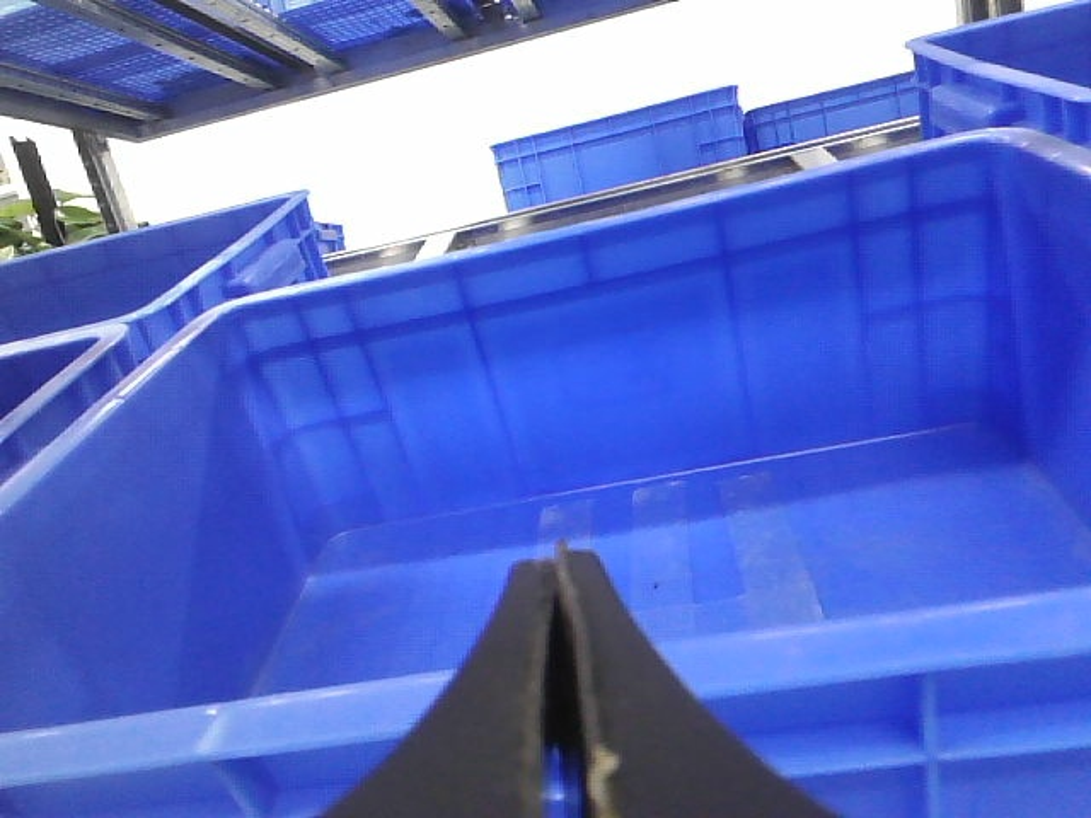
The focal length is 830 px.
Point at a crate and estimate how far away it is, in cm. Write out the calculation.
Position in the image: (691, 132)
Edge pixels: (500, 179), (741, 119)
Apparent size = √((741 − 500)² + (179 − 119)²) = 248 px
True size ≈ 37.7 cm
Depth = focal length × true size ÷ apparent size = 830 × 37.7 ÷ 248 = 126.2 cm
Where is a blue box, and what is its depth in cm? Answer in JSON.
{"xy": [994, 86], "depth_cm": 49.7}
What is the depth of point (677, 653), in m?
0.159
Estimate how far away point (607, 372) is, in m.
0.454
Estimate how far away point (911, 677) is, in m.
0.151
